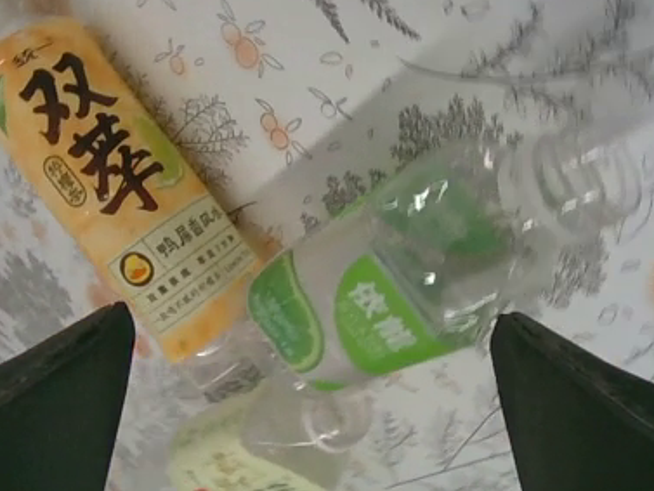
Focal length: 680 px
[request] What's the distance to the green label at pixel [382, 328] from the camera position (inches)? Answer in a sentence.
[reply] The estimated depth of the green label at pixel [382, 328] from the camera is 8.6 inches.
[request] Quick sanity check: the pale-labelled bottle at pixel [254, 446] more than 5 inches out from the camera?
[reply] yes
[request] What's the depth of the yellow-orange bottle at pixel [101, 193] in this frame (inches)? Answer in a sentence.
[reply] The scene depth at the yellow-orange bottle at pixel [101, 193] is 11.2 inches.
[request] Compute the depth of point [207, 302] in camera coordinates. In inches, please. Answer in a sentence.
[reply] Seen from the camera, point [207, 302] lies at a depth of 11.4 inches.
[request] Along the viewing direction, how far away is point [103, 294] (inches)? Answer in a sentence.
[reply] The range from the camera to point [103, 294] is 17.9 inches.
